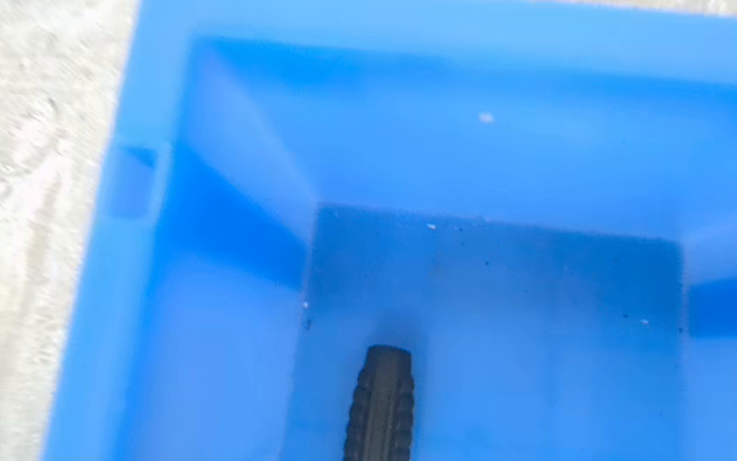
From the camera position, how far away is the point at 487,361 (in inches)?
7.59

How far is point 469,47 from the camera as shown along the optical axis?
9.7 cm

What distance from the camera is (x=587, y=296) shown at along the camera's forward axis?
0.19 m

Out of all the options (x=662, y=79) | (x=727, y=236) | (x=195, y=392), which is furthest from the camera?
(x=727, y=236)

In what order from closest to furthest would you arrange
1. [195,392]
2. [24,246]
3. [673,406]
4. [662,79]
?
[662,79] → [195,392] → [673,406] → [24,246]

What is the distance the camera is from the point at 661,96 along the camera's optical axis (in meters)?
0.10

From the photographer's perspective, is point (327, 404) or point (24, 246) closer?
point (327, 404)

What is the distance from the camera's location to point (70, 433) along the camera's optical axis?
102 millimetres

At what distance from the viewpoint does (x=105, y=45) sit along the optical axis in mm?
228

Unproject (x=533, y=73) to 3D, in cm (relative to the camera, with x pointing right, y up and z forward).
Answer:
(2.9, 2.6, 9.9)

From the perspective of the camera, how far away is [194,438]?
0.13m

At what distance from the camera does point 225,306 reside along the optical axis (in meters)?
0.14

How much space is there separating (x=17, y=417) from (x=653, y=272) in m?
0.21

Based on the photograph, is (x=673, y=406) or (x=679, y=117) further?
(x=673, y=406)

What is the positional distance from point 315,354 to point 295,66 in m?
0.11

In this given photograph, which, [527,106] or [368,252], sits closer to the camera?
[527,106]

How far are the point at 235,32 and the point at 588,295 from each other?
140 mm

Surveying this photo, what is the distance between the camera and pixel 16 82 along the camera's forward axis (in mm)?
229

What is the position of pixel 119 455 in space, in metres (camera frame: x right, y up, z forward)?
(-0.039, -0.033, 0.102)

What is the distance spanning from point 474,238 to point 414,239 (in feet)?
0.07

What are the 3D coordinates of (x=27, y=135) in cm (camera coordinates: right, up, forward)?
(-12.2, 3.3, 22.5)

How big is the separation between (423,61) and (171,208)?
0.05 meters

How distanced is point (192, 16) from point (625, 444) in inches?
6.65
